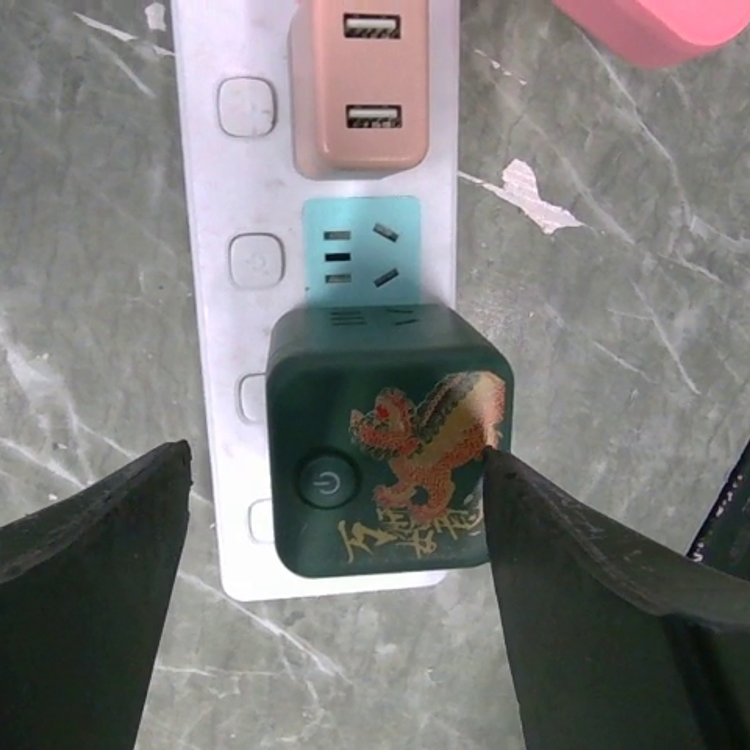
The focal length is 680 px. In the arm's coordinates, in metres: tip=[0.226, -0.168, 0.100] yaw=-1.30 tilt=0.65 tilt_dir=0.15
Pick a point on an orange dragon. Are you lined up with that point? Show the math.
Orange dragon: at (430, 438)
Going straight down, the gripper lands at: (334, 457)
Gap right in the image ≈ 0.021 m
Gap up in the image ≈ 0.004 m
Image right, in the arm's axes = (cos(yaw), sin(yaw)) = (cos(-1.30), sin(-1.30)) = (0.267, -0.964)
Image up, in the arm's axes = (-sin(yaw), cos(yaw)) = (0.964, 0.267)
Move = gap right · image right + gap up · image up = 0.021 · (0.267, -0.964) + 0.004 · (0.964, 0.267) = (0.009, -0.019) m
Target = tip + move = (0.226, -0.168) + (0.009, -0.019) = (0.235, -0.187) m
Distance to move = √(0.009² + (-0.019)²) = 0.021 m
Lined up (within 0.02 m)? 0.021 ≥ 0.02, so no
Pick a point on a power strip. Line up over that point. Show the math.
Power strip: at (255, 202)
Going straight down, the gripper lands at: (334, 457)
Gap right in the image ≈ -0.020 m
Gap up in the image ≈ 0.054 m
Image right, in the arm's axes = (cos(yaw), sin(yaw)) = (cos(-1.30), sin(-1.30)) = (0.267, -0.964)
Image up, in the arm's axes = (-sin(yaw), cos(yaw)) = (0.964, 0.267)
Move = gap right · image right + gap up · image up = -0.020 · (0.267, -0.964) + 0.054 · (0.964, 0.267) = (0.047, 0.034) m
Target = tip + move = (0.226, -0.168) + (0.047, 0.034) = (0.273, -0.134) m
Distance to move = √(0.047² + 0.034²) = 0.058 m
Lined up before moving (within 0.02 m)? 0.058 ≥ 0.02, so no
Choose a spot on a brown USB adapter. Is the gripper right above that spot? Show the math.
Brown USB adapter: at (357, 38)
Going straight down, the gripper lands at: (334, 457)
Gap right in the image ≈ 0.005 m
Gap up in the image ≈ 0.088 m
Image right, in the arm's axes = (cos(yaw), sin(yaw)) = (cos(-1.30), sin(-1.30)) = (0.267, -0.964)
Image up, in the arm's axes = (-sin(yaw), cos(yaw)) = (0.964, 0.267)
Move = gap right · image right + gap up · image up = 0.005 · (0.267, -0.964) + 0.088 · (0.964, 0.267) = (0.086, 0.019) m
Target = tip + move = (0.226, -0.168) + (0.086, 0.019) = (0.312, -0.149) m
Distance to move = √(0.086² + 0.019²) = 0.088 m
Lined up (within 0.02 m)? 0.088 ≥ 0.02, so no
